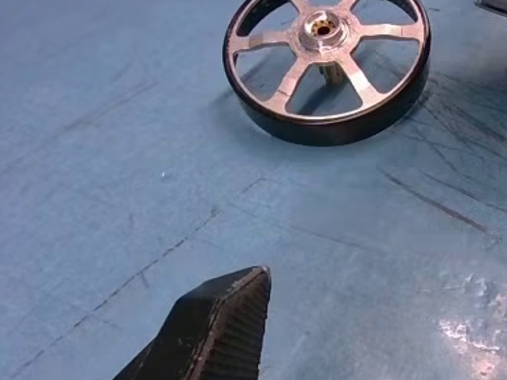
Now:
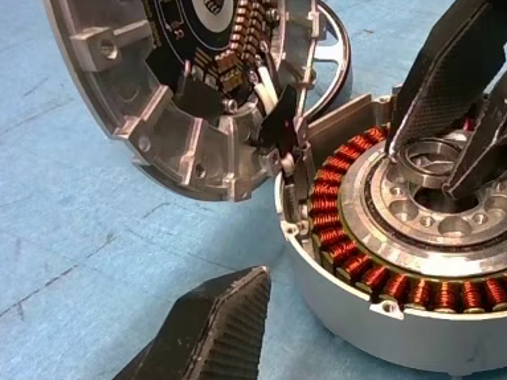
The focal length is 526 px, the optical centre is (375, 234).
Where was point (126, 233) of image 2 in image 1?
[228, 207]
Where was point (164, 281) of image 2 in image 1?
[271, 251]
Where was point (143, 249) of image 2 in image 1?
[247, 222]
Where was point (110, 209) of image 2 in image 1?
[210, 185]
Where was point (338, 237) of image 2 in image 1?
moved
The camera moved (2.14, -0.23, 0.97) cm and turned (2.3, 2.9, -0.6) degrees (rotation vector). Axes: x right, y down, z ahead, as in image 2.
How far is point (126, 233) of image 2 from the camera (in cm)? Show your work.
In image 1: (228, 207)
Lens distortion: small
Without the rotation = (228, 207) rotated by (-2.3, -2.9, 0.6) degrees = (199, 226)
Shift in x = 199 - 126 = 73 px
Pixels from centre = 199 - 375 = -176 px
Depth = (focal length * move right - pixels from centre * move ahead) / shift = (526 * 2.14 - (-176) * 0.97) / 73 = (1125.64 - (-170.72)) / 73 = 1296.36 / 73 = 17.8 cm
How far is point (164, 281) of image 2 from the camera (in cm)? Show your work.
In image 1: (271, 251)
Lens distortion: small
Without the rotation = (271, 251) rotated by (-2.3, -2.9, 0.6) degrees = (242, 271)
Shift in x = 242 - 164 = 78 px
Pixels from centre = 242 - 375 = -133 px
Depth = (focal length * move right - pixels from centre * move ahead) / shift = (526 * 2.14 - (-133) * 0.97) / 78 = (1125.64 - (-129.01)) / 78 = 1254.65 / 78 = 16.1 cm
